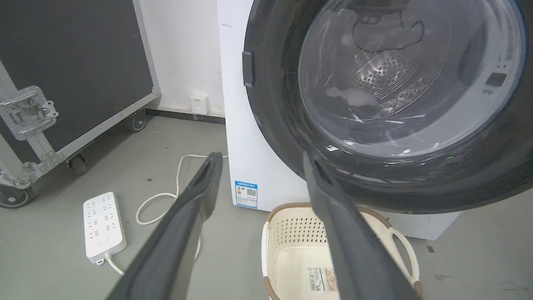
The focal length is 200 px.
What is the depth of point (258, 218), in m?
0.659
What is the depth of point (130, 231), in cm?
61.8
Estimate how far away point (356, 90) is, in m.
0.418
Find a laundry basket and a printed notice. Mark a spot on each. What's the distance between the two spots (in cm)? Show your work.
Laundry basket: pixel (298, 272), depth ≈ 52.1 cm
Printed notice: pixel (245, 188), depth ≈ 60.9 cm
Gap across the image ≈ 24.7 cm
Depth gap = 60.9 - 52.1 = 8.8 cm
Total distance = √(gap across the image² + depth gap²) = √(24.7² + 8.8²) = 26.2 cm
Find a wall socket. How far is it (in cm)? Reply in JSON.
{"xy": [198, 100], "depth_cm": 110.7}
